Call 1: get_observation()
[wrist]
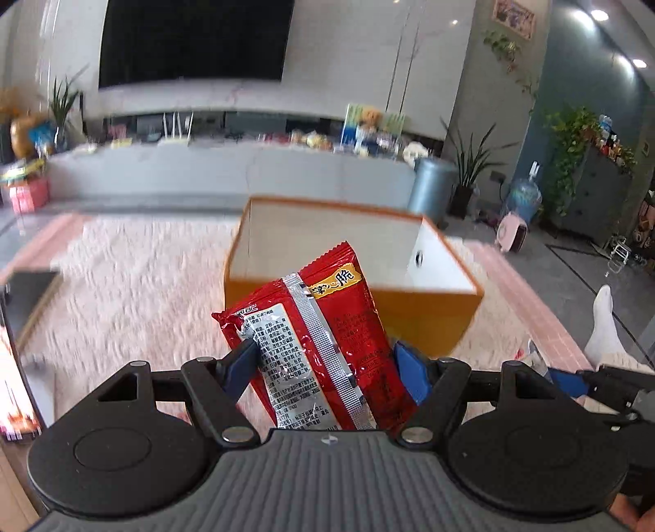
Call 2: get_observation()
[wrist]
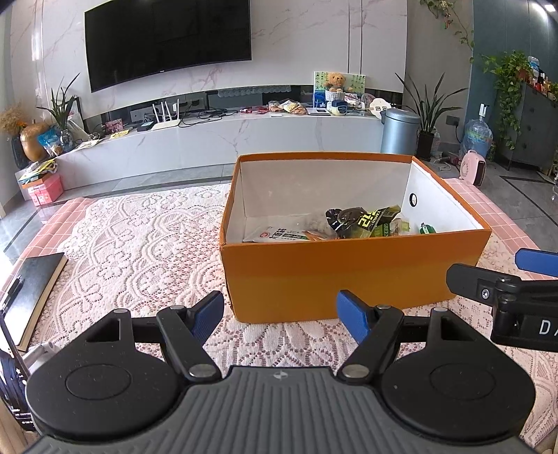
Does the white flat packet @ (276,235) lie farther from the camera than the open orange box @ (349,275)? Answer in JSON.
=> {"result": true}
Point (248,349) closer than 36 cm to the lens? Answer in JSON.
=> {"result": true}
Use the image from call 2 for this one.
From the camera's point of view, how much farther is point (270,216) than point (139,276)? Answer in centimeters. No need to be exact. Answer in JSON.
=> {"result_cm": 10}
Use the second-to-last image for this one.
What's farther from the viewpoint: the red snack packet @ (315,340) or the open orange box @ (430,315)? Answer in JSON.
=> {"result": "open orange box"}
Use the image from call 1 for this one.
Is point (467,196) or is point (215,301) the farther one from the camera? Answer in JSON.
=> {"result": "point (467,196)"}
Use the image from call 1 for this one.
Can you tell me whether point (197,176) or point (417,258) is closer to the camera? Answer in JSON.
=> {"result": "point (417,258)"}
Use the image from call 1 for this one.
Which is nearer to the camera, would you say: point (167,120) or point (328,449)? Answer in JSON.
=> {"result": "point (328,449)"}
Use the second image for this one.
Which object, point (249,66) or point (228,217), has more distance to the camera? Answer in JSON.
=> {"result": "point (249,66)"}
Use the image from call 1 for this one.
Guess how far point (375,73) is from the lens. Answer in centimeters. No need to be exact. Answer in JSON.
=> {"result_cm": 161}
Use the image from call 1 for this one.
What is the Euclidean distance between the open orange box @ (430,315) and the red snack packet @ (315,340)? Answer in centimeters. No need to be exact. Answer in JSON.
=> {"result_cm": 24}
